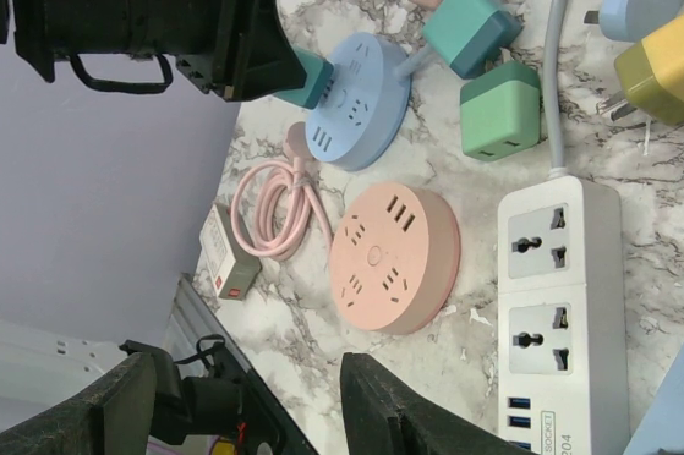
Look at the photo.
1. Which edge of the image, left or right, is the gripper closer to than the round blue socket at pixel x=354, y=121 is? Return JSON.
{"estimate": "left"}
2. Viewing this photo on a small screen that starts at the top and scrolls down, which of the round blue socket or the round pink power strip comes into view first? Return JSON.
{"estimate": "the round blue socket"}
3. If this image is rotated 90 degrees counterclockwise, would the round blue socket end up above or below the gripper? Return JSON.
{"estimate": "above"}
